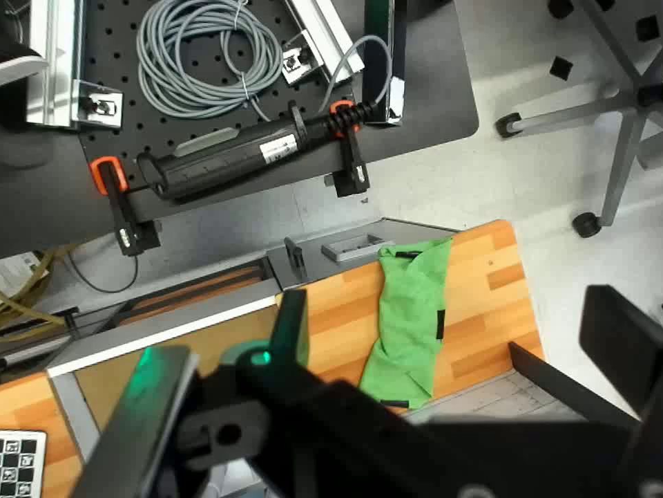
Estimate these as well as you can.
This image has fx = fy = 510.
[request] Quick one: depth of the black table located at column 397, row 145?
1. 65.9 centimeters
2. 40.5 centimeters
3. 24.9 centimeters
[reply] 1
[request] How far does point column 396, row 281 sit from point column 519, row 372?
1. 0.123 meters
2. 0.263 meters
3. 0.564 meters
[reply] 2
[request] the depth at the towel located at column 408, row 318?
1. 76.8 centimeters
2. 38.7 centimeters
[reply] 1
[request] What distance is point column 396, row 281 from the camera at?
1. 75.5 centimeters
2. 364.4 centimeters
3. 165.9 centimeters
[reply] 1
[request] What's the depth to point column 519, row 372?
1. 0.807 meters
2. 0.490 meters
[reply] 1
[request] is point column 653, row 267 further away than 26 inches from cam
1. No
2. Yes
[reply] 2
